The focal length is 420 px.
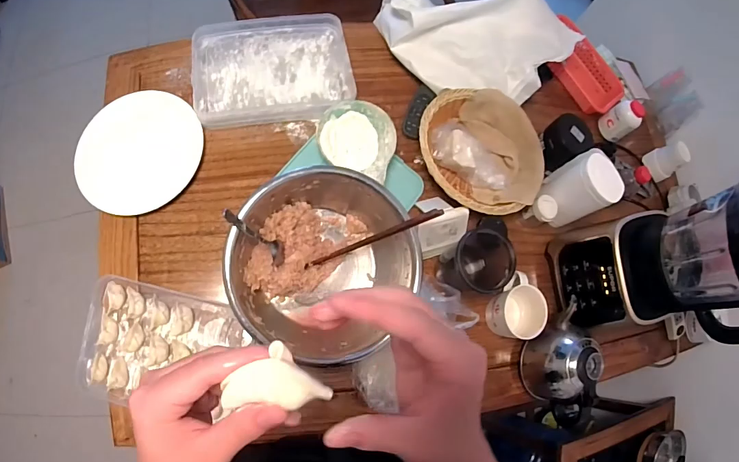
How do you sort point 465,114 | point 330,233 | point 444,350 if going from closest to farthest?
point 444,350, point 330,233, point 465,114

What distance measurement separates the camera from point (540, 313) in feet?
2.160

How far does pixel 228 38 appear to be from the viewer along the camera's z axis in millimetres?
720

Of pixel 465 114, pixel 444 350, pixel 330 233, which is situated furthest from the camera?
pixel 465 114

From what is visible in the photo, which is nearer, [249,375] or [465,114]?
[249,375]

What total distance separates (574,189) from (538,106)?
273 millimetres

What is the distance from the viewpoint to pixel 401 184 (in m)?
0.735

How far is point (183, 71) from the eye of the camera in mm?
727

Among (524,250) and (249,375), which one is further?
(524,250)

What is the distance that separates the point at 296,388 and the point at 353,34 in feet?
2.673

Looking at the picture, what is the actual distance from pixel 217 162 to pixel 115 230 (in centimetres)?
21.6

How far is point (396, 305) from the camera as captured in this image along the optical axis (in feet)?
0.702

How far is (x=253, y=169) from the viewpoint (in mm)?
705

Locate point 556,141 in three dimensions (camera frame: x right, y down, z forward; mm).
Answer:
(358, -173, 727)

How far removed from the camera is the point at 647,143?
0.920 m

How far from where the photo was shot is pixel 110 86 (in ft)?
2.282

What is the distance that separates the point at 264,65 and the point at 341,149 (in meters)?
0.216

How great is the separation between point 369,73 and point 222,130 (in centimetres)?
30.2

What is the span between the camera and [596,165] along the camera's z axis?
0.627m

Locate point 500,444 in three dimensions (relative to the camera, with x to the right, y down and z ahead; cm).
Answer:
(46.4, 66.3, 120.7)

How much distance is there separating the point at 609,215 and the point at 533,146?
0.209 meters

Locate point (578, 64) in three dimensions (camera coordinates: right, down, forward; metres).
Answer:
(0.550, -0.425, 0.917)
